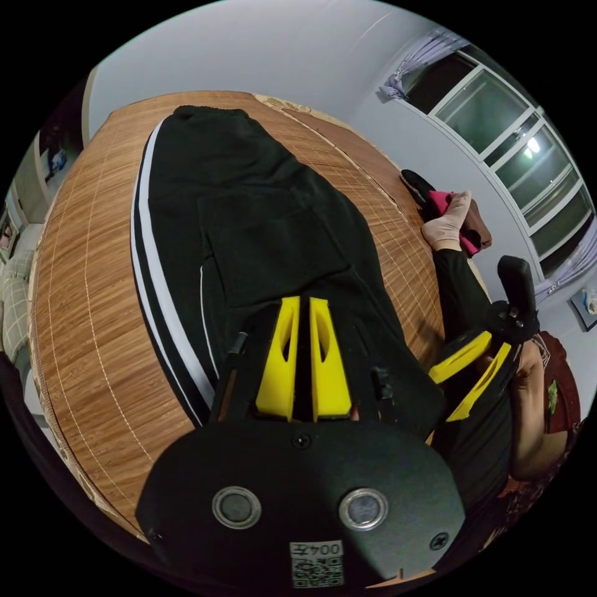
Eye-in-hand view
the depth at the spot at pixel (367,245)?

273 millimetres, roughly.

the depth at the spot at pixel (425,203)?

646 millimetres, roughly.

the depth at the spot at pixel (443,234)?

441 millimetres, roughly.

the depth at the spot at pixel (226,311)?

151 millimetres, roughly.

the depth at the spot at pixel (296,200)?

234 millimetres, roughly.

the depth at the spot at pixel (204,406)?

119 millimetres, roughly.

